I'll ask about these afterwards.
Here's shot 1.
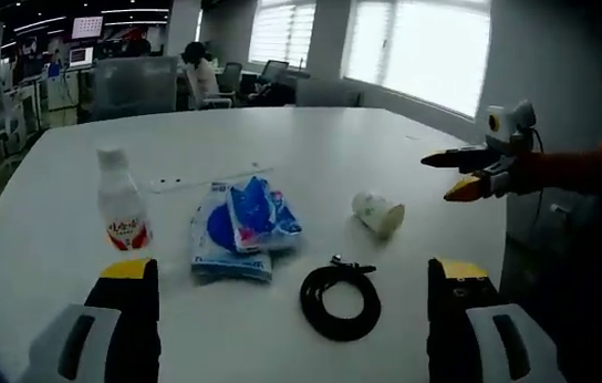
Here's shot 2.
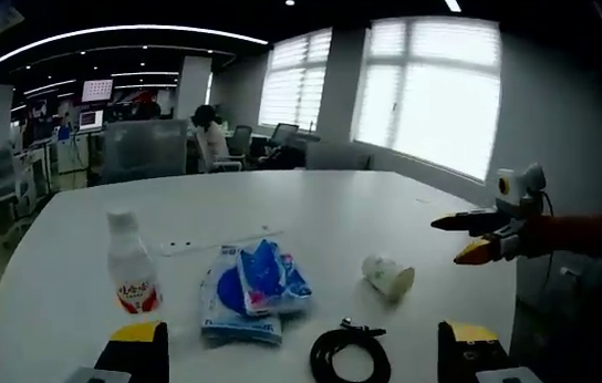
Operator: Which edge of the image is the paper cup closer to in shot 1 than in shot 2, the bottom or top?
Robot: top
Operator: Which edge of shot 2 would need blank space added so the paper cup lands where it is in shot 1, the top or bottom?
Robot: bottom
